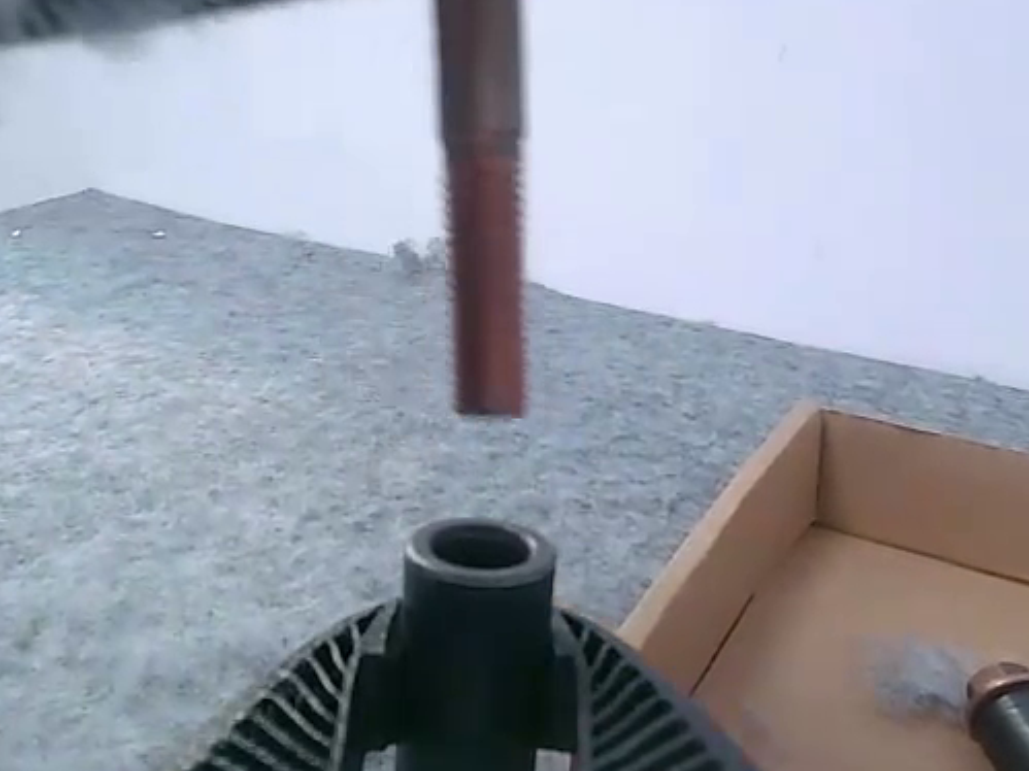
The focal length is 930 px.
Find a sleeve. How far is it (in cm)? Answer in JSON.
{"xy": [471, 675], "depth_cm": 11.4}
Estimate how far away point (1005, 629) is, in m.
0.238
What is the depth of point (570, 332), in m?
0.423
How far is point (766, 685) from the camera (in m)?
0.222
